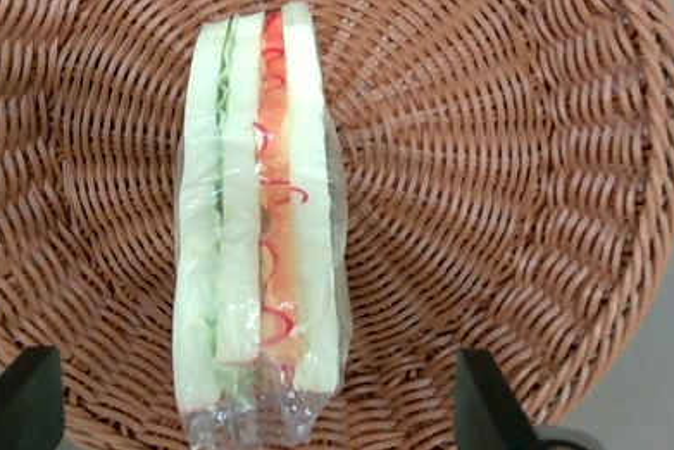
(1) Hey, in this wrist-cam shot, is the basket at pixel x=533, y=68 down or up from the sandwich?
Solution: Up.
(2) in this photo, which way does the basket at pixel x=533, y=68 have to slide to end up at the sandwich: right or left?
Solution: Left.
(3) is the sandwich more than 0.08 metres across
Solution: No.
